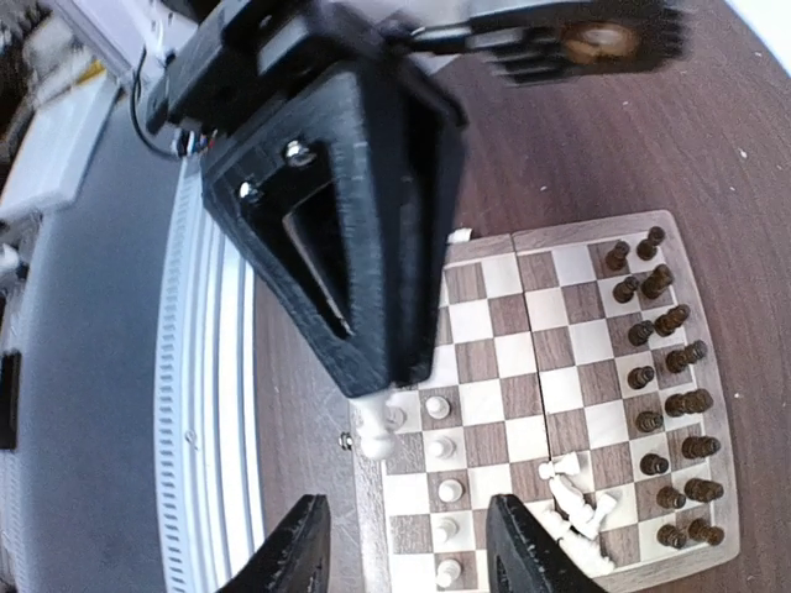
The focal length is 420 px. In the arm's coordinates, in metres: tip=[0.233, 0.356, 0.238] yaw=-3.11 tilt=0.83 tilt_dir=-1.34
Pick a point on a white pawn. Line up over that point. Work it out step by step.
White pawn: pixel (449, 571)
Spot straight below the gripper: (469, 477)
Offset right in the picture ≈ -0.015 m
Offset up in the picture ≈ -0.068 m
Picture right, in the arm's axes = (cos(yaw), sin(yaw)) = (cos(-3.11), sin(-3.11)) = (-1.000, -0.032)
Picture up, in the arm's axes = (-sin(yaw), cos(yaw)) = (0.032, -1.000)
Move = offset right × picture right + offset up × picture up = -0.015 × (-1.000, -0.032) + (-0.068) × (0.032, -1.000) = (0.013, 0.068) m
Goal = tip + move = (0.233, 0.356) + (0.013, 0.068) = (0.246, 0.424) m
Length of the move = √(0.013² + 0.068²) = 0.069 m
Already lined up (within 0.02 m)? 0.069 ≥ 0.02, so no
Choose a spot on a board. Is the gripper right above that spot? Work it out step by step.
Board: pixel (534, 355)
Spot straight below the gripper: (469, 477)
Offset right in the picture ≈ 0.052 m
Offset up in the picture ≈ 0.084 m
Picture right, in the arm's axes = (cos(yaw), sin(yaw)) = (cos(-3.11), sin(-3.11)) = (-1.000, -0.032)
Picture up, in the arm's axes = (-sin(yaw), cos(yaw)) = (0.032, -1.000)
Move = offset right × picture right + offset up × picture up = 0.052 × (-1.000, -0.032) + 0.084 × (0.032, -1.000) = (-0.049, -0.086) m
Goal = tip + move = (0.233, 0.356) + (-0.049, -0.086) = (0.184, 0.270) m
Length of the move = √((-0.049)² + (-0.086)²) = 0.099 m
Lined up (within 0.02 m)? 0.099 ≥ 0.02, so no
